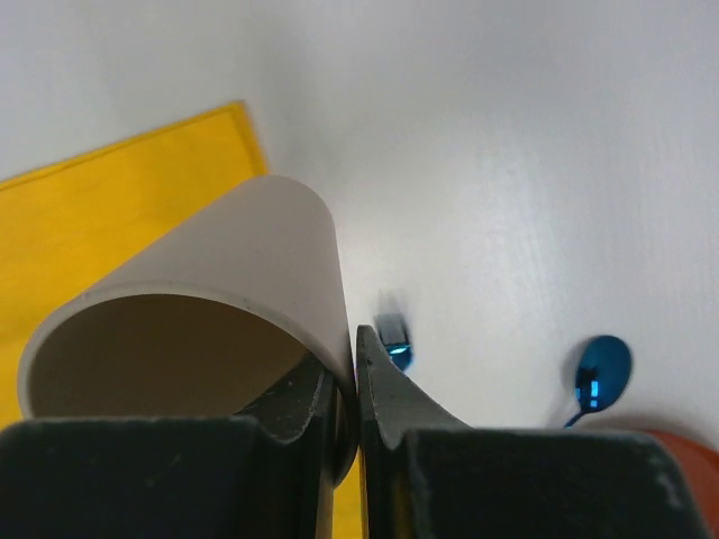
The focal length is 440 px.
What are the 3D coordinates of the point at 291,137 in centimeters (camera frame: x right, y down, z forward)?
(-4.3, -8.6, 27.9)

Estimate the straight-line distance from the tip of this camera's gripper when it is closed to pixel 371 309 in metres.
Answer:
0.163

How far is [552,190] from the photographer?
10.90 inches

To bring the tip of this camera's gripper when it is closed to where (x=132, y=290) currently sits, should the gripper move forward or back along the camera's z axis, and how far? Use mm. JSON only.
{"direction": "back", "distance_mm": 53}

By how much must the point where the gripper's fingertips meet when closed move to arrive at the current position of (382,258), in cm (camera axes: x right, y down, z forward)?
(1.9, -3.0, 15.0)

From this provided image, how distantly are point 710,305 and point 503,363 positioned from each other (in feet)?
0.462

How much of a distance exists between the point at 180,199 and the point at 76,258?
94 mm

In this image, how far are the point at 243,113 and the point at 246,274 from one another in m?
0.197

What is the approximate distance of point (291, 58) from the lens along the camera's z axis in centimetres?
26.4

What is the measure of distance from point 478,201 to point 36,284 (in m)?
0.324

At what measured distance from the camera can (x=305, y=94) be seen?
27.0cm

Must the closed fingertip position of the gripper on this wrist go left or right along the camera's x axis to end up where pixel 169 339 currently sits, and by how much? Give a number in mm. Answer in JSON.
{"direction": "left", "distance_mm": 65}

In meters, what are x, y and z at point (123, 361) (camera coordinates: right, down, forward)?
(-0.074, 0.027, 0.136)

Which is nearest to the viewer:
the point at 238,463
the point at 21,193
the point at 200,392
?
the point at 238,463

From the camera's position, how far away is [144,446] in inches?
1.27

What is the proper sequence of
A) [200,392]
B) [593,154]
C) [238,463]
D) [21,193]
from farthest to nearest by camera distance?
[21,193], [593,154], [200,392], [238,463]

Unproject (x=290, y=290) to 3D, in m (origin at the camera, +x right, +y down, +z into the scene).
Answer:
(-0.018, 0.004, 0.117)

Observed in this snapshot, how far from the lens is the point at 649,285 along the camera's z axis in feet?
0.956

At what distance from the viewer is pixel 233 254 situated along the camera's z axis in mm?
123

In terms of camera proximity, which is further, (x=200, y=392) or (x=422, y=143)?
(x=422, y=143)

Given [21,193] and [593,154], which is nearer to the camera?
[593,154]

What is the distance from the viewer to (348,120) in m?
0.273

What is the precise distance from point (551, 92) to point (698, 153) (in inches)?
3.86

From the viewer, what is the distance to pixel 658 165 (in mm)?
268

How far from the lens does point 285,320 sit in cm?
10.1

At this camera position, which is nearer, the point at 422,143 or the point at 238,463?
the point at 238,463

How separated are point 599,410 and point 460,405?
98mm
